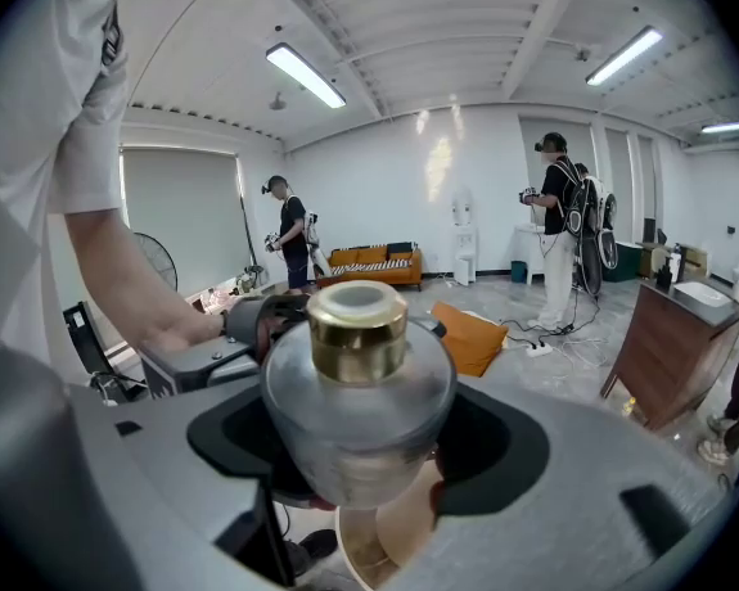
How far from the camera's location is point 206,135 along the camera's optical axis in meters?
1.680

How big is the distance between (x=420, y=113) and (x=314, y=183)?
7.689ft

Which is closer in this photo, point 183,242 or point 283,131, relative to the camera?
point 183,242

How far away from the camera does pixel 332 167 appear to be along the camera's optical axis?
125.31 inches

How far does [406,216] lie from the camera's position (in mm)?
3193

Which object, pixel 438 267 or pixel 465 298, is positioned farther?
pixel 438 267

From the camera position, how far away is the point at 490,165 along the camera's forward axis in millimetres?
2442

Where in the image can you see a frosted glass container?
[357,398]

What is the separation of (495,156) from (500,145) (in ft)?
0.675

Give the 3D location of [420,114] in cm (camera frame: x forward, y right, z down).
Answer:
(240.1, 89.7, -295.1)

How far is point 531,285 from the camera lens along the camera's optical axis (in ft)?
8.122

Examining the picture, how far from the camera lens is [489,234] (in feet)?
9.471

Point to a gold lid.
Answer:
[357,330]

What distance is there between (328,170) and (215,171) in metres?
2.008

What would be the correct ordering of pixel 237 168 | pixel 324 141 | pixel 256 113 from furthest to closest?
1. pixel 324 141
2. pixel 237 168
3. pixel 256 113

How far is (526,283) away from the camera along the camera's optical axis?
8.454 ft

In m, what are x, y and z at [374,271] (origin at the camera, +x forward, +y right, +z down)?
(3.080, 0.084, -0.379)

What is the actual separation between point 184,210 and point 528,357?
4154 millimetres

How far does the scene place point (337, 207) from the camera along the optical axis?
347.4 cm
